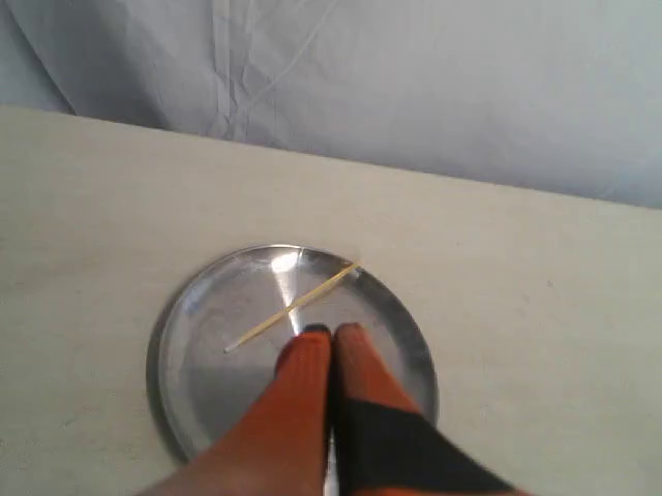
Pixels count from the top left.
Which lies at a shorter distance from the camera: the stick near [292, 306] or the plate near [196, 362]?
The plate

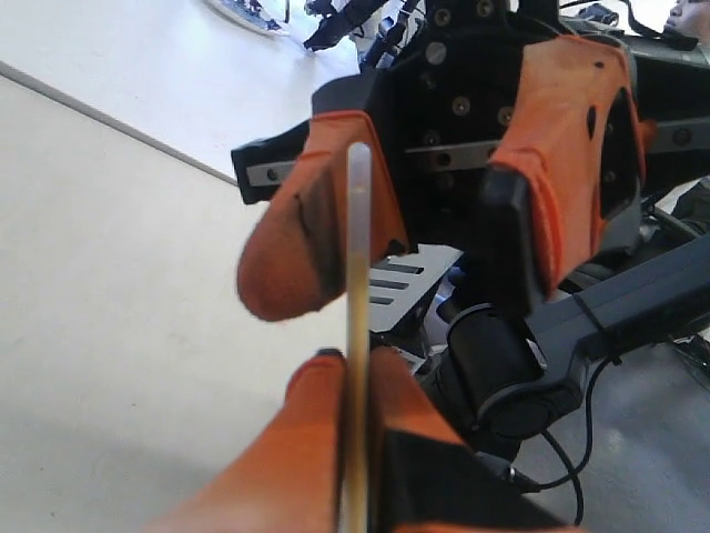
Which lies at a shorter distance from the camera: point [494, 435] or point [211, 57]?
Point [494, 435]

